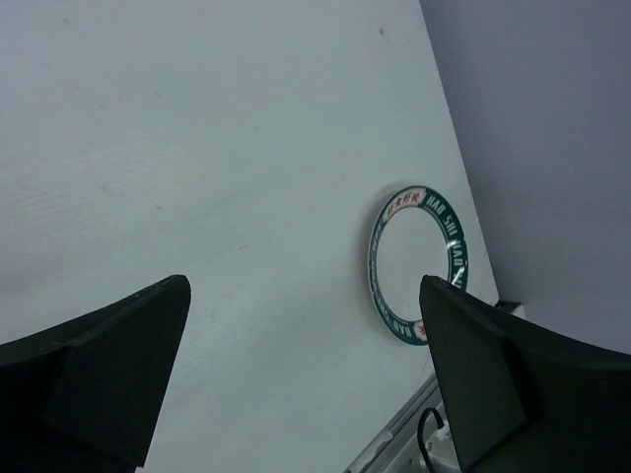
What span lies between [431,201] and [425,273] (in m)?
0.095

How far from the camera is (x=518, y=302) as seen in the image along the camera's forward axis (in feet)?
2.177

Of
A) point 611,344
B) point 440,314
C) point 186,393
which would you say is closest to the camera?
point 440,314

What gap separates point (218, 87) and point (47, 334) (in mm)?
284

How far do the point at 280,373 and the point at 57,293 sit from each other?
0.197m

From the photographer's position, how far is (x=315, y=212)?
1.283ft

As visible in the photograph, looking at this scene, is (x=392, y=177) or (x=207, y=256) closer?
(x=207, y=256)

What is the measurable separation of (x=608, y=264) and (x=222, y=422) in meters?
0.553

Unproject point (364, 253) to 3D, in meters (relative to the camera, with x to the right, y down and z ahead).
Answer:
(0.052, 0.013, 0.434)

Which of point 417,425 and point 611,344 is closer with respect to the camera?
point 417,425

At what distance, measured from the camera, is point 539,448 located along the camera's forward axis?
0.237 ft

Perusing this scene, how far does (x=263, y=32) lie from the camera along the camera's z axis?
35.7 centimetres

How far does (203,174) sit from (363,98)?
221 millimetres

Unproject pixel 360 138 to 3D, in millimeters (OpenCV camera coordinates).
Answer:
(47, -117, 435)

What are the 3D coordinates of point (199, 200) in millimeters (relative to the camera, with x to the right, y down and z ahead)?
(-97, -34, 315)

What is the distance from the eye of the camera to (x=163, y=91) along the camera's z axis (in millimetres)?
297

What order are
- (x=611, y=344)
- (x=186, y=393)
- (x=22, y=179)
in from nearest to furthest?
(x=22, y=179) → (x=186, y=393) → (x=611, y=344)

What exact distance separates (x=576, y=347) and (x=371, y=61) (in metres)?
0.440

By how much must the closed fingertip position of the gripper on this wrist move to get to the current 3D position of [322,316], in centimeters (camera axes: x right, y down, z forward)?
(1.0, 6.0, 24.5)

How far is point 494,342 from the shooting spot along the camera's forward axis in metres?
0.088

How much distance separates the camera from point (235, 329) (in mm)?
332

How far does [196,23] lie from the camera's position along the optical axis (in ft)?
1.034

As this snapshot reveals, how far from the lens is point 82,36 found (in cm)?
26.3

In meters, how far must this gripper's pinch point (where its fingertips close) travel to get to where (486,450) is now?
0.081

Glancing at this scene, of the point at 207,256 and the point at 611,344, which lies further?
the point at 611,344

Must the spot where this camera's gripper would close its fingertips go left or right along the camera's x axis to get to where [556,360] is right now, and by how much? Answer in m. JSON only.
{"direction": "right", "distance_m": 0.047}

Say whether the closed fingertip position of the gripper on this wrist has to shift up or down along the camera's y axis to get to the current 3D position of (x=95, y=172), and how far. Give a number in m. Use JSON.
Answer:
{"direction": "up", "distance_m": 0.065}
